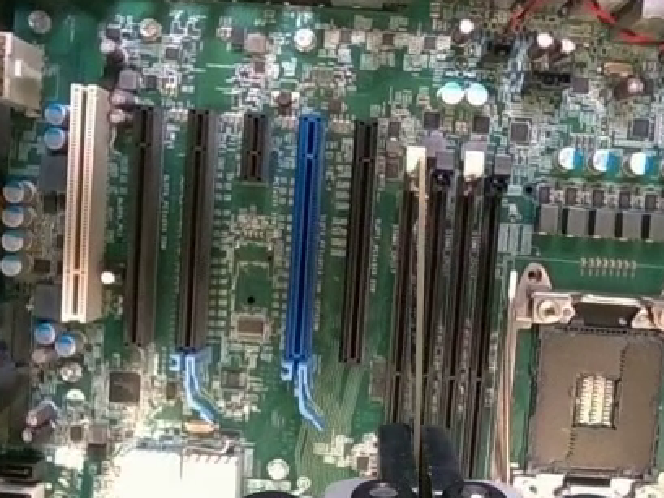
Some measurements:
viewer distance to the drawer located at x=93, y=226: Not visible
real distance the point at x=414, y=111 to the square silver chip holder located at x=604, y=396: 13.1cm
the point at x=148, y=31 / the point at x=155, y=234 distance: 7.5cm
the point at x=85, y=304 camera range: 23.1cm
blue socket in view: Y
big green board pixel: x=607, y=78
